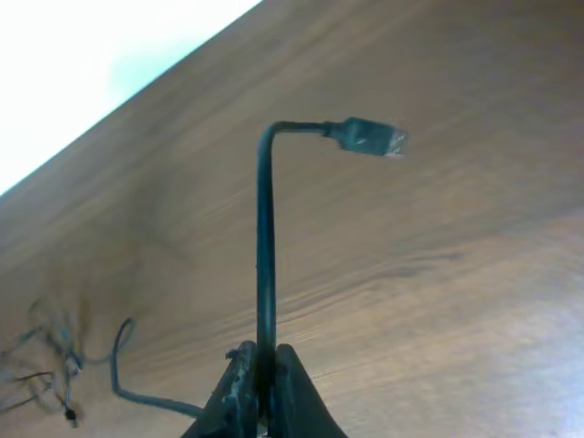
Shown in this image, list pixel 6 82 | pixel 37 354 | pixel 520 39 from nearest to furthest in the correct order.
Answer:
pixel 520 39 → pixel 6 82 → pixel 37 354

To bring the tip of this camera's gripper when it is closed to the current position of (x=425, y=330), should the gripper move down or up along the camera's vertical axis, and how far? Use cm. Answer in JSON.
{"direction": "down", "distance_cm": 8.3}

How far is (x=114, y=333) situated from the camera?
23.14 inches

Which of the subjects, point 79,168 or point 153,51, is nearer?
point 153,51

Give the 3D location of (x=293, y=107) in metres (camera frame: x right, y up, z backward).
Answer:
(0.002, 0.144, -0.511)

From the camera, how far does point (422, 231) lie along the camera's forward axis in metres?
0.436

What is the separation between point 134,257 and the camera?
58.8 centimetres

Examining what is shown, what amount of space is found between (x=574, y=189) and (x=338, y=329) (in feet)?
0.905

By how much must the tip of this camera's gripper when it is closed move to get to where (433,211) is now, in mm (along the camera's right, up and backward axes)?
(157, 43, -339)

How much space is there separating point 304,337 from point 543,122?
342 millimetres

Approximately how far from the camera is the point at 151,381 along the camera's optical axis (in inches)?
21.78

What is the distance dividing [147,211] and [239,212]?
15.9 cm

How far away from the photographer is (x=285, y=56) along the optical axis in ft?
1.718

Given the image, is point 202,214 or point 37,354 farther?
point 37,354

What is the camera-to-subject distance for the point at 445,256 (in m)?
0.425

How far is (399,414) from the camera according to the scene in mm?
426

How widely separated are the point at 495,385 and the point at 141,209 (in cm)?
50.3

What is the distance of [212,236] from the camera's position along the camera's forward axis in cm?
53.8

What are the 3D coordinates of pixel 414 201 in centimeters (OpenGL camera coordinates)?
(13.4, 1.9, -44.2)

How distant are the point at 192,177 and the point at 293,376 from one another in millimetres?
515

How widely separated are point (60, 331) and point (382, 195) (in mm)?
561

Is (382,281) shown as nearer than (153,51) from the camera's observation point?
Yes

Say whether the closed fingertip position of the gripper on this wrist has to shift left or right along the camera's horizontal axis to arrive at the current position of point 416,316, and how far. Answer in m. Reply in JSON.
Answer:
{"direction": "right", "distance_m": 0.138}

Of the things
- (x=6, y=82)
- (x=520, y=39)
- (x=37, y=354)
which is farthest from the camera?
(x=37, y=354)

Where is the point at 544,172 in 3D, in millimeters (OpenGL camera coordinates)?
(248, 46, -399)

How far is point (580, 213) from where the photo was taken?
38.4 cm

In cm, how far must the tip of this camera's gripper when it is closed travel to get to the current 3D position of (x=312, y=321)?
38.9
